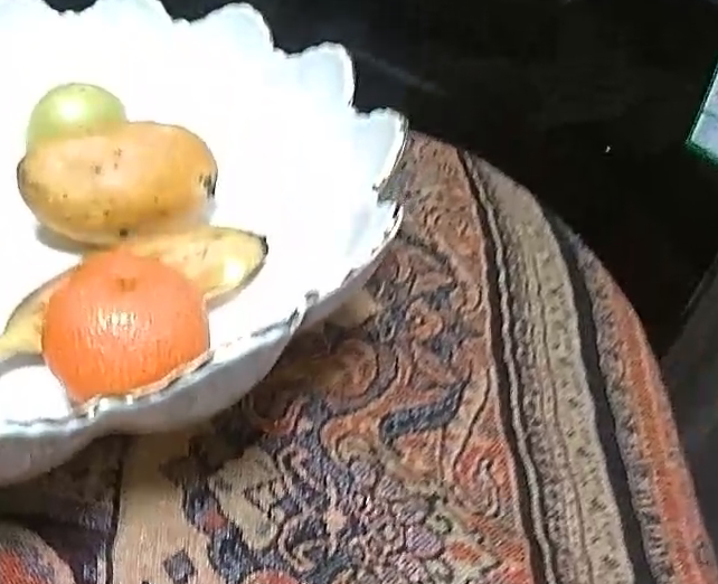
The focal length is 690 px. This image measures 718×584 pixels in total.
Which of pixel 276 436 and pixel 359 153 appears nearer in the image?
pixel 276 436

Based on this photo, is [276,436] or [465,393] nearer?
[276,436]

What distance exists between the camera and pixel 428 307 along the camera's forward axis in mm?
276

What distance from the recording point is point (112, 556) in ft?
0.562

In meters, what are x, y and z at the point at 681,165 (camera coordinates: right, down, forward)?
(0.196, -0.085, 0.382)

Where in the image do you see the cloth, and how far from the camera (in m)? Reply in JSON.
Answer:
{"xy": [454, 477], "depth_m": 0.216}

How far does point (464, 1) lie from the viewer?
0.391 meters

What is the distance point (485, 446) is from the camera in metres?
0.226

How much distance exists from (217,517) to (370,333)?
97 mm

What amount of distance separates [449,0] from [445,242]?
0.582ft

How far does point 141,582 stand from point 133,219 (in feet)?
0.438

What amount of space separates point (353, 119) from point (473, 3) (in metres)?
0.184

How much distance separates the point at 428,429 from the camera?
228 mm

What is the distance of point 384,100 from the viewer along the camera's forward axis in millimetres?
455

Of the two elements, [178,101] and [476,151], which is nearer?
[178,101]

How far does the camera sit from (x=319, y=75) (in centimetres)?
28.5

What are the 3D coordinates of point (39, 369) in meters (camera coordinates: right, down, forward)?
(-0.102, 0.023, 0.205)

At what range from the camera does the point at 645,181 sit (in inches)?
15.74
